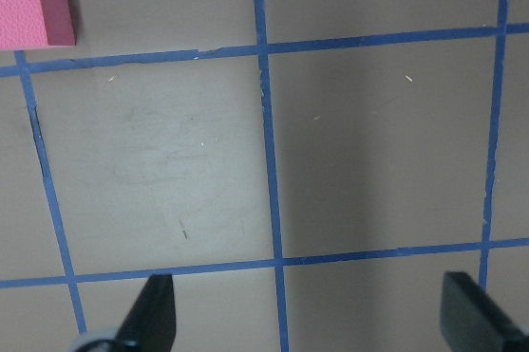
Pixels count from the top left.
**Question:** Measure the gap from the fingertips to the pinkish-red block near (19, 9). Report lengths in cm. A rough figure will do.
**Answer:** about 36 cm

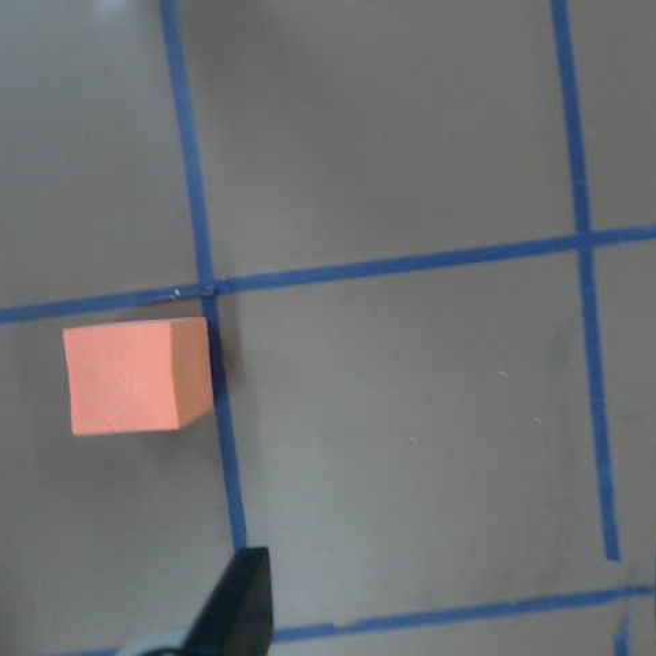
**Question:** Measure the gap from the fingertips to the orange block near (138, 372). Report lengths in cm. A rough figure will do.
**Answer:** about 25 cm

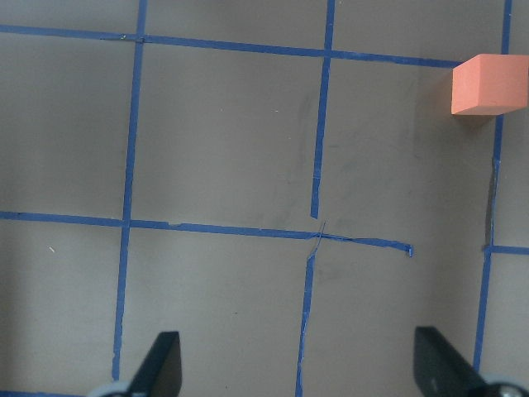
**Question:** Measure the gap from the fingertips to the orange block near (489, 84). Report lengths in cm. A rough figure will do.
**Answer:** about 42 cm

